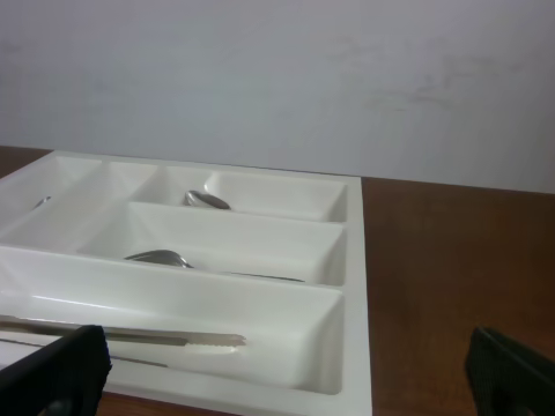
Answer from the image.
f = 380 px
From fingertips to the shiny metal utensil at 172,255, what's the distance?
About 30.5 centimeters.

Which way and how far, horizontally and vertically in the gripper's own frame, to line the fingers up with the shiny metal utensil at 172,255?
Left: 11.3 centimeters, then down: 13.1 centimeters.

